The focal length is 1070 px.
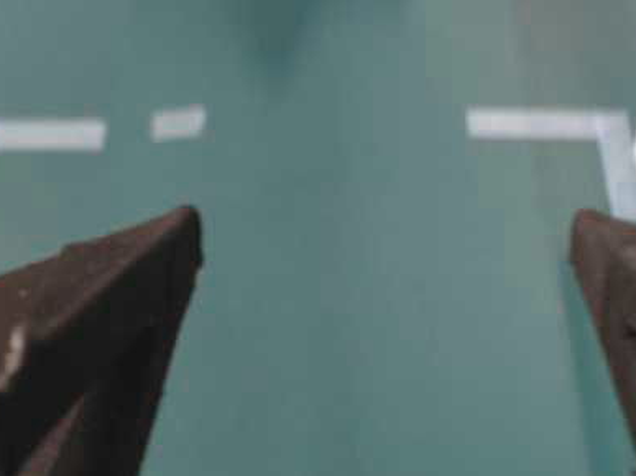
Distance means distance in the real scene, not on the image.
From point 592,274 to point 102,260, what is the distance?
6.5 centimetres

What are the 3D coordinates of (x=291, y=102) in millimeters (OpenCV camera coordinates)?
(-14, -72, 569)

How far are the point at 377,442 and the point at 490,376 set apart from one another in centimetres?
6.0

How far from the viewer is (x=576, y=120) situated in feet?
1.84

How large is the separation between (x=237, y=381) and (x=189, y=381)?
0.068 ft

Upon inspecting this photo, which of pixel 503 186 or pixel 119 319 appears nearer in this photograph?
pixel 119 319

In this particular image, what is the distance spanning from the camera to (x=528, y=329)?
48.5 cm

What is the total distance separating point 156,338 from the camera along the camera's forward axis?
0.448 feet

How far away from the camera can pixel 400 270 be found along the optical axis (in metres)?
0.50

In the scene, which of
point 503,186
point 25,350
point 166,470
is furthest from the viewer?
point 503,186

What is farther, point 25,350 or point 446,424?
point 446,424

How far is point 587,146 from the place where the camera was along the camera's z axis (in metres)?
0.55

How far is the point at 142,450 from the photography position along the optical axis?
0.427ft

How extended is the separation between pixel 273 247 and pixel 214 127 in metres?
0.08

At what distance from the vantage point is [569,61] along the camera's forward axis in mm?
586

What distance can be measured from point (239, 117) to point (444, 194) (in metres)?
0.12

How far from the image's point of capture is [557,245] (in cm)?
51.2

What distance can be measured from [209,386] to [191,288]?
326 mm

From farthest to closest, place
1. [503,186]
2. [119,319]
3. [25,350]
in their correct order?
[503,186], [119,319], [25,350]

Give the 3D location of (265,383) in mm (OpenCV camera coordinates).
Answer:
(-23, 63, 470)

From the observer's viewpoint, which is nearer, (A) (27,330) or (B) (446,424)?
(A) (27,330)

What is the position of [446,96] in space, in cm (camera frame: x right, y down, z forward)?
(6.9, -7.7, 57.1)

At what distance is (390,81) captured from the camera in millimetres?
578
